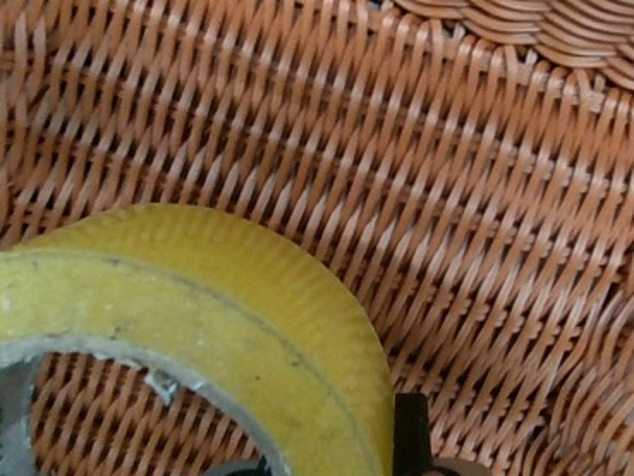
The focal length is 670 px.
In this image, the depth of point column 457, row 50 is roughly 16.7 centimeters.
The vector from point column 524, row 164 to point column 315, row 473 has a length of 9.9 centimeters.
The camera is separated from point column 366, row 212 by 18.4 centimeters.
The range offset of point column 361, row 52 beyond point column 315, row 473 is 5.8 centimeters.
